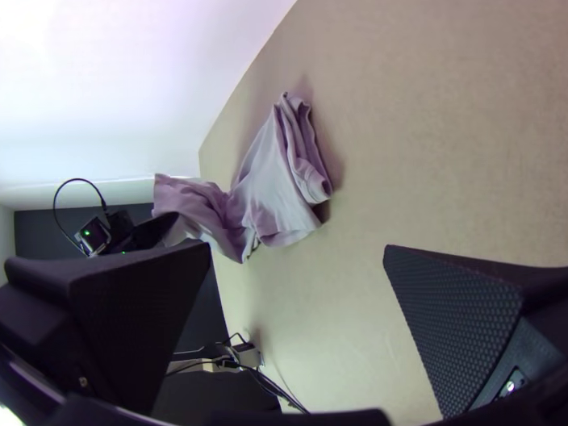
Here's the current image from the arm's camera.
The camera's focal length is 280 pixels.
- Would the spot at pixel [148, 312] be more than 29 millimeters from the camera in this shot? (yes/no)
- Yes
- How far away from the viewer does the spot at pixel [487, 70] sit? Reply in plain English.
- I'd say 151 millimeters.
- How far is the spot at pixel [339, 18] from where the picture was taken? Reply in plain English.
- Roughly 283 millimeters from the viewpoint.
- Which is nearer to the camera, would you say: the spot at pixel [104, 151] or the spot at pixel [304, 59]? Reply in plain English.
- Pretty sure it's the spot at pixel [304, 59].
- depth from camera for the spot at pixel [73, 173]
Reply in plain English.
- Roughly 962 millimeters.
